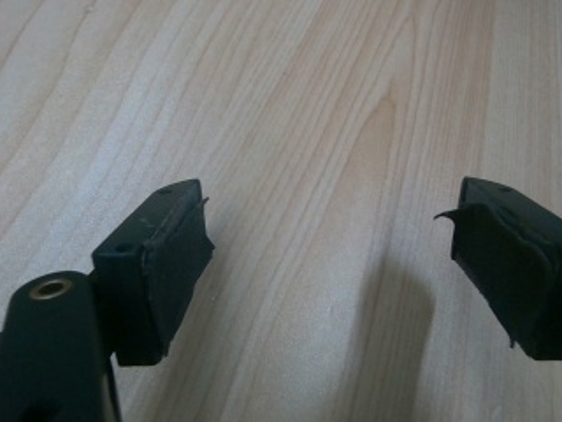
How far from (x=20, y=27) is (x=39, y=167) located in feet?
0.190

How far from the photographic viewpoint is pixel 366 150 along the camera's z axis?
0.422ft

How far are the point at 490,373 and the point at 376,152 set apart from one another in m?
0.075

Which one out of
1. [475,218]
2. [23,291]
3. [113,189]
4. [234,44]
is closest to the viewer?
[23,291]

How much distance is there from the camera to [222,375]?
0.304ft

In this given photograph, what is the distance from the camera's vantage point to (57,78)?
12.6 cm

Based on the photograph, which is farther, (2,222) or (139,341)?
(2,222)

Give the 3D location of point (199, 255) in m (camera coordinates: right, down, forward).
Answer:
(-0.020, 0.011, 0.097)

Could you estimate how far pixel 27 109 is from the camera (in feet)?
0.391

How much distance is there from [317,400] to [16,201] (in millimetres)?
94

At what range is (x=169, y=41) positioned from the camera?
0.139 metres

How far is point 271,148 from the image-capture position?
0.124 meters

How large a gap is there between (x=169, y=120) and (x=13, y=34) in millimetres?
62

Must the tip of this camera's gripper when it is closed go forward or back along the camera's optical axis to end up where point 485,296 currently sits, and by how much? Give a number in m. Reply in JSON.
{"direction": "back", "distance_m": 0.022}

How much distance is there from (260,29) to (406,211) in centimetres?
9.0

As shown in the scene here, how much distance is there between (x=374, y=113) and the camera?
0.137 m

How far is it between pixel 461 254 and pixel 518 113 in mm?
82

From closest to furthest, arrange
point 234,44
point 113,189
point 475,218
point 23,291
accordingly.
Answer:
point 23,291
point 475,218
point 113,189
point 234,44

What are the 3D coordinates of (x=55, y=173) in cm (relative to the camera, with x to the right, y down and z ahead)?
(-6.3, -1.1, 11.1)

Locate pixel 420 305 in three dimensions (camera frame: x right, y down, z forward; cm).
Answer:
(4.0, 2.7, 10.7)

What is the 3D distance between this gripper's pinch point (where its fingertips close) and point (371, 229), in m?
0.021

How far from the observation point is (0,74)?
12.4 centimetres

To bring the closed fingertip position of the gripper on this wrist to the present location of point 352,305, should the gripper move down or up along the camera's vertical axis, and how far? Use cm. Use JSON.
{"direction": "down", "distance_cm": 3.1}

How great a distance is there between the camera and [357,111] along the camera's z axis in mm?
136

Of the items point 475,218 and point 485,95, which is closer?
point 475,218

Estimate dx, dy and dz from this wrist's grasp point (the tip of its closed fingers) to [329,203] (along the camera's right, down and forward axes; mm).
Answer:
(3, 2, 11)
